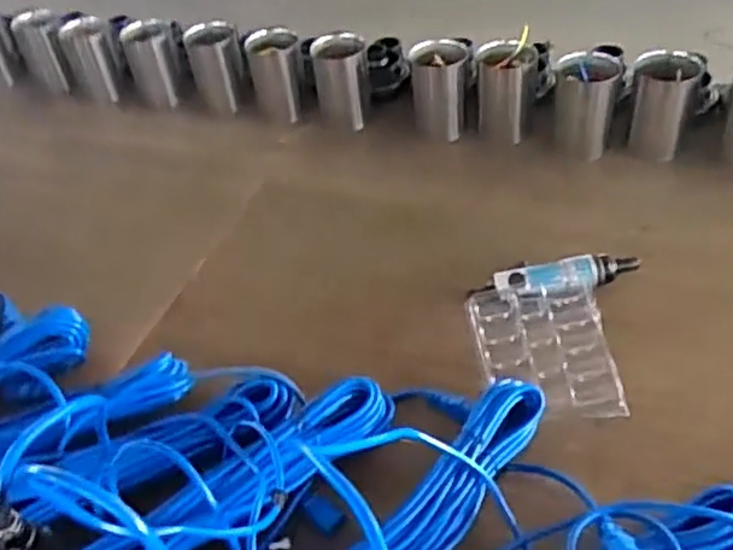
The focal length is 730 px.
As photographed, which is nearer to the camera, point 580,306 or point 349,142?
point 580,306

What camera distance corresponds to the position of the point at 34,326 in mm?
879

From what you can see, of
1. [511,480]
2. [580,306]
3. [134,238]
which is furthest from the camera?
[134,238]

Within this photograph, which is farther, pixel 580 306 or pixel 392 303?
pixel 392 303

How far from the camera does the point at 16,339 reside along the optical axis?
870mm

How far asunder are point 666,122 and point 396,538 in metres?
0.758

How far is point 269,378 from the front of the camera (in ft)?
2.576

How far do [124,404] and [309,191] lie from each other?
16.42 inches

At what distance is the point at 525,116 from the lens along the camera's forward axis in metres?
1.167

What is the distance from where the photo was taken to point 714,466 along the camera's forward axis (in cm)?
72.3

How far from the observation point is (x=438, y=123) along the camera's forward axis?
1216mm

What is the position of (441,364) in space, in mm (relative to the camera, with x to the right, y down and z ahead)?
(89, 106, 866)

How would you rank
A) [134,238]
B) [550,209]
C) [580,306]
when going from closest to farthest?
[580,306] → [550,209] → [134,238]

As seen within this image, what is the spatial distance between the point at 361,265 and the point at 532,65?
1.460 feet

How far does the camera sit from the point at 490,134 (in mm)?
1202

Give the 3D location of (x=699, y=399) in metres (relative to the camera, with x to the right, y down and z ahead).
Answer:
(0.357, 0.134, 0.788)

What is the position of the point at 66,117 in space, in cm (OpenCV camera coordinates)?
(-56.8, -29.8, 139.3)

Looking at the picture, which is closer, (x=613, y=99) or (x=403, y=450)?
(x=403, y=450)

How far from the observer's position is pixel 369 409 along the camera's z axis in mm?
750

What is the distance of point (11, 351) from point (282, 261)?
1.108 feet

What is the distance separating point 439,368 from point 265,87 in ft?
2.233

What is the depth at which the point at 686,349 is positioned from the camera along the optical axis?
835mm

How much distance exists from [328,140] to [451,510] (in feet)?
2.409
